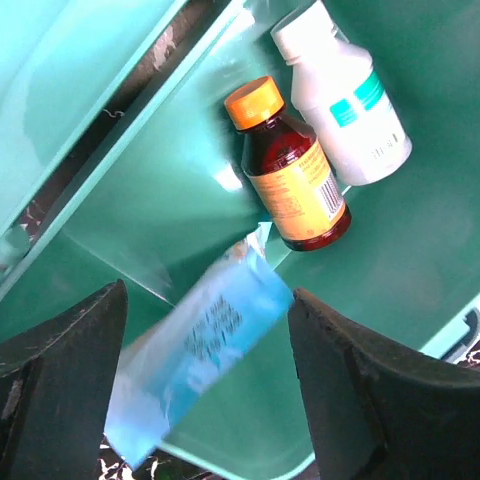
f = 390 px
> If the camera were pointing due south, would the white bottle @ (338,94) be west or east of the blue-and-white packet @ (220,335)? Format: JSON
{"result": "west"}
> After the white bottle @ (338,94) and the blue-and-white packet @ (220,335) trade places, the blue-and-white packet @ (220,335) ends up on which side of where it started in the image, left or right? Format: JSON
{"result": "right"}
